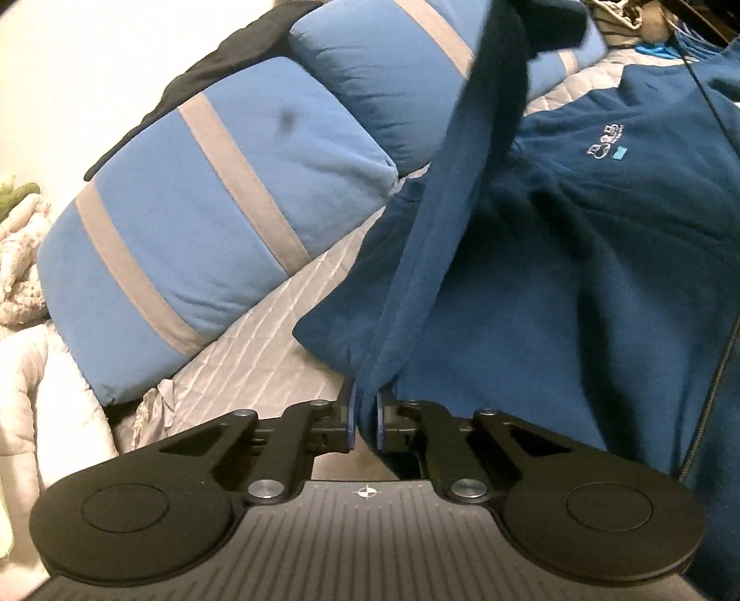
Along the camera's viewing axis, the surface at (226, 150) is 0.388m out.
The camera is separated from the surface at (176, 302) by 0.405m.
Of the surface at (558, 167) and the surface at (213, 492), the lower depth value goes to the surface at (213, 492).
The depth of the surface at (255, 242) is 0.420m.
The surface at (317, 260) sits 0.462m from the camera.
The surface at (152, 105) appears at a camera distance of 0.574m.
A straight line from the surface at (558, 167) to the surface at (176, 302) would be 0.475m long.
